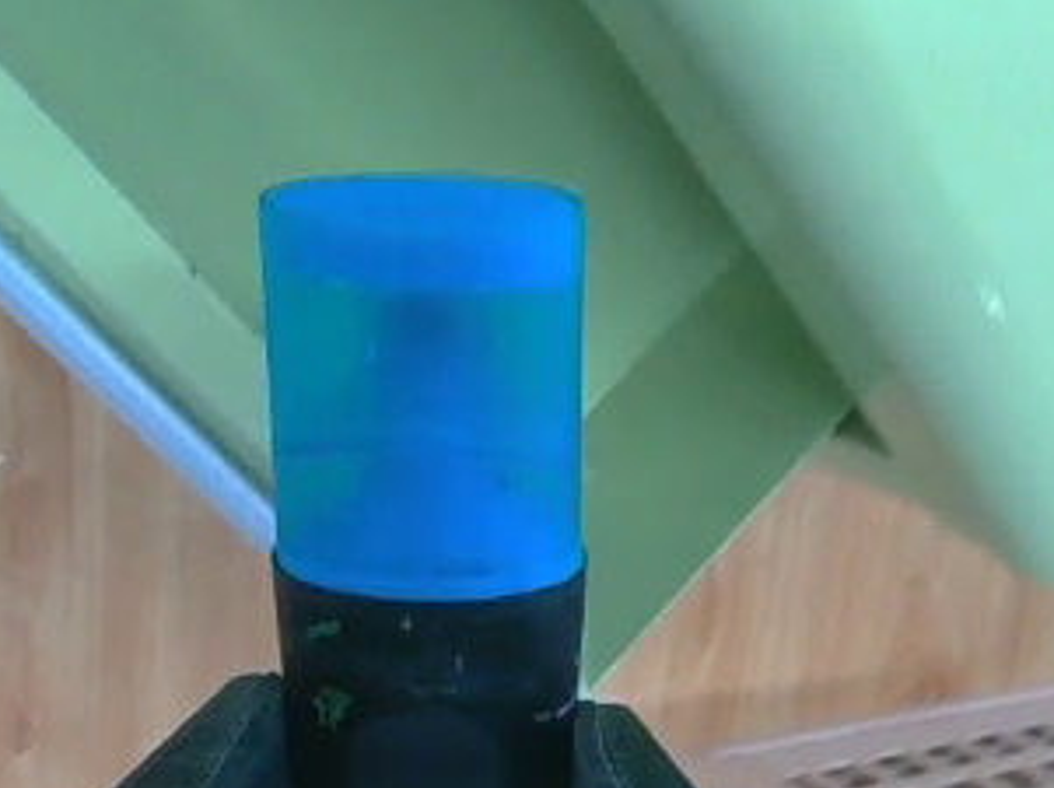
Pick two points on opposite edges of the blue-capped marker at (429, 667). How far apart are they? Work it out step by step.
Physical span ≈ 2.5 cm
Endpoints: (285, 667), (576, 667)
Span in the image = 576 − 285 = 291 px
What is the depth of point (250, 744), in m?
0.124
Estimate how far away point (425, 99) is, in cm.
28.0
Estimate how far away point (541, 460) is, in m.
0.123
